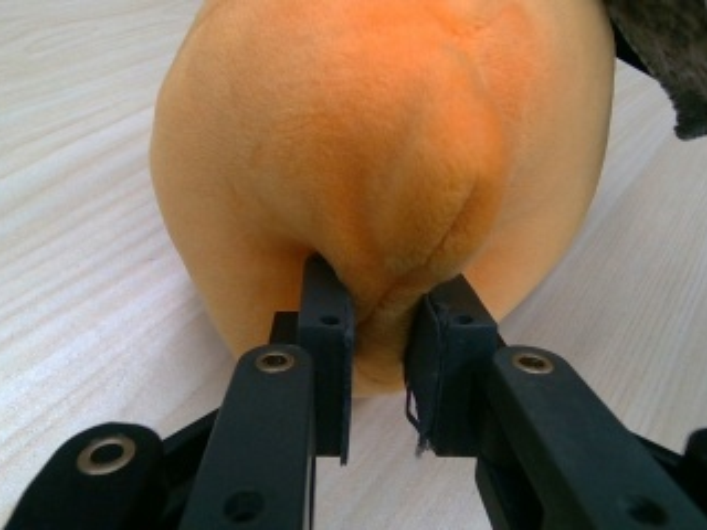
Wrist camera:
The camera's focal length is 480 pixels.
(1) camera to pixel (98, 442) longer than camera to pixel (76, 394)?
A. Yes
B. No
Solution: B
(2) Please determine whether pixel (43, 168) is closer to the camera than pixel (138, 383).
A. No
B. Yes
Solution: A
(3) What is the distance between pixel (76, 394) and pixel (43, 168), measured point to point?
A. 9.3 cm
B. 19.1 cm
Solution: A
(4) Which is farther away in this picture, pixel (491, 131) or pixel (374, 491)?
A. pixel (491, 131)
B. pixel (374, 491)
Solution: B
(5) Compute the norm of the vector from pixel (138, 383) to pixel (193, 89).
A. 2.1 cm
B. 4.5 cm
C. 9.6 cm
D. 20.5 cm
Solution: C
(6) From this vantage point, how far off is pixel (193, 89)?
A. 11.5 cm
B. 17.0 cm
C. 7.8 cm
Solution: C
